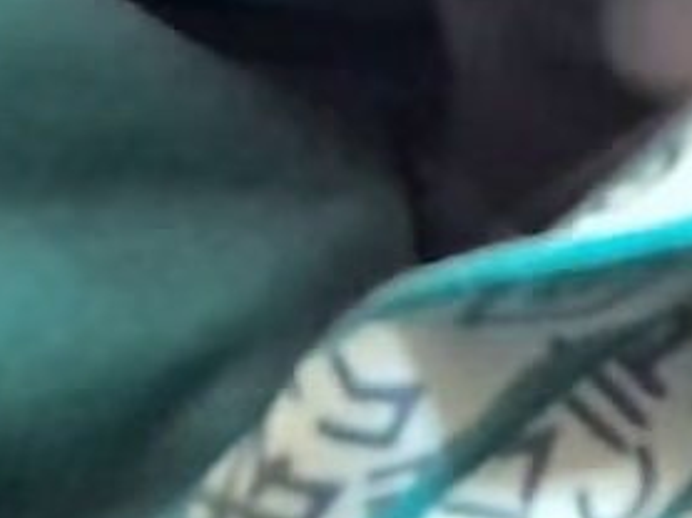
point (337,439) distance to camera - 6.7 cm.
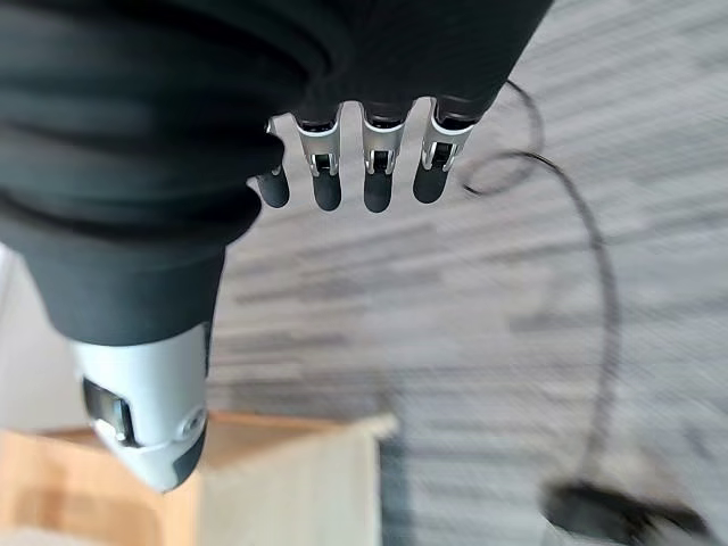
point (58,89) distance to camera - 3.9 cm.
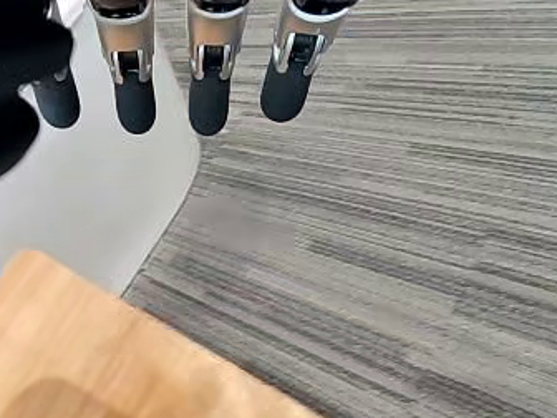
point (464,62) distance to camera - 88.1 cm.
